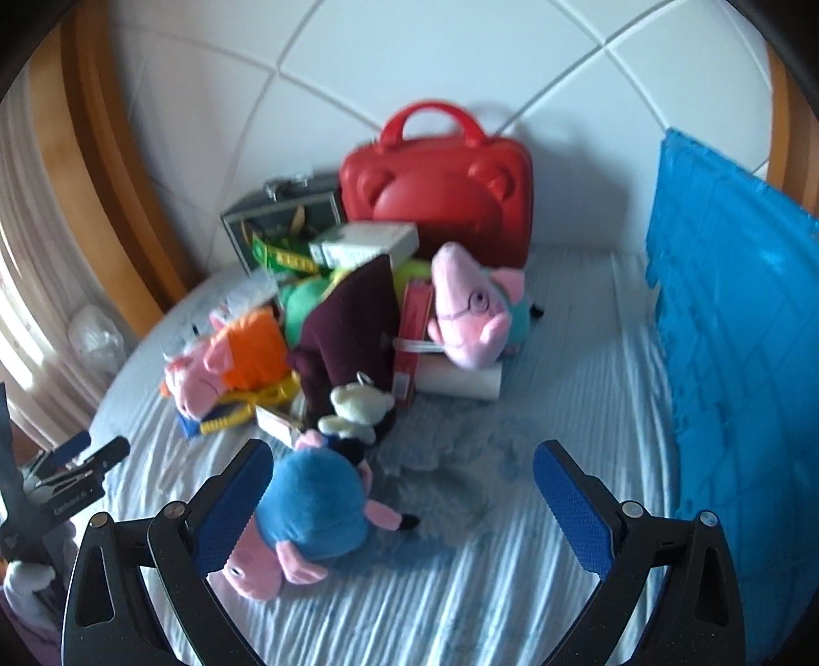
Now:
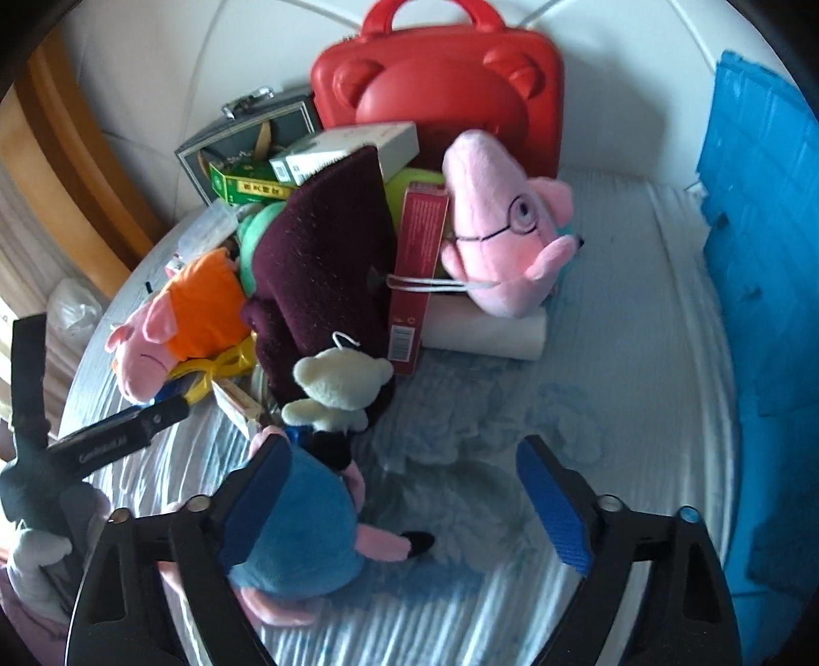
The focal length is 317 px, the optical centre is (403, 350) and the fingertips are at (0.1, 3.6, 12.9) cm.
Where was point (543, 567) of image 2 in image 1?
[501, 547]
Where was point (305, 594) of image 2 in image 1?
[325, 552]
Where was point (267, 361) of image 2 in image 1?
[308, 390]
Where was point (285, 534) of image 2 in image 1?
[319, 494]
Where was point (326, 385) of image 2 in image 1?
[351, 406]
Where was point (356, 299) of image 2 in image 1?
[372, 353]
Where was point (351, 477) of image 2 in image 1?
[363, 469]
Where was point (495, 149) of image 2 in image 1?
[463, 257]
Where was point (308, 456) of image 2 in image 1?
[336, 451]
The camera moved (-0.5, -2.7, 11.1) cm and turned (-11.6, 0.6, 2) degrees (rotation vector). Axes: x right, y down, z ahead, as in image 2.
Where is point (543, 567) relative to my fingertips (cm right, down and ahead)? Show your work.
In image 1: (501, 547)
Lens distortion: too large to triangulate
Depth by eye ≈ 17.1 cm
Right of the camera ≈ 10.0 cm
Down from the camera ≈ 15.6 cm
Offset = (right, down, depth) - fingertips = (10.0, 15.6, 17.1) - (0.1, 3.6, 12.9) = (9.9, 12.0, 4.2) cm
Would closing now pinch that exact spot? no
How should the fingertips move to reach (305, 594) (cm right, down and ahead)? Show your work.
In image 1: (325, 552)
Lens distortion: too large to triangulate
Depth by eye ≈ 14.1 cm
Right of the camera ≈ -5.9 cm
Down from the camera ≈ 14.6 cm
Offset = (right, down, depth) - fingertips = (-5.9, 14.6, 14.1) - (0.1, 3.6, 12.9) = (-6.0, 11.0, 1.2) cm
Would closing now pinch that exact spot? no
